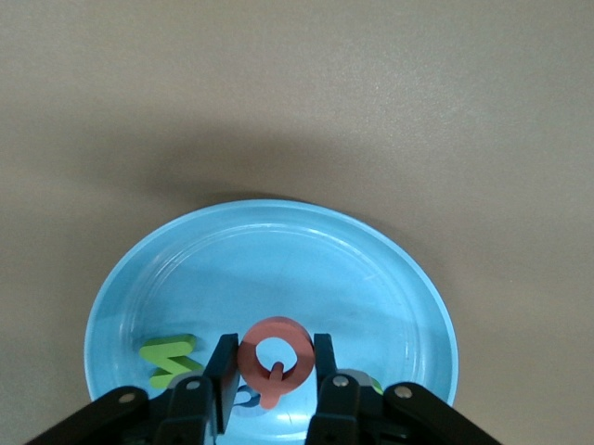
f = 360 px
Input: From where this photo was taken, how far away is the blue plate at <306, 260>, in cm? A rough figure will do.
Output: 19 cm from the camera.
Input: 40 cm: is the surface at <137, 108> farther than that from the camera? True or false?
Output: False.
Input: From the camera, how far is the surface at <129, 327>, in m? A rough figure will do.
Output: I'd estimate 0.20 m.
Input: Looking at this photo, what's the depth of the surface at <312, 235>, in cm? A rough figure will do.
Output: Depth: 19 cm.
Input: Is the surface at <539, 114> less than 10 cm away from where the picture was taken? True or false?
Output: False.
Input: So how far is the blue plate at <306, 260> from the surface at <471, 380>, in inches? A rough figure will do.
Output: They're about 5 in apart.
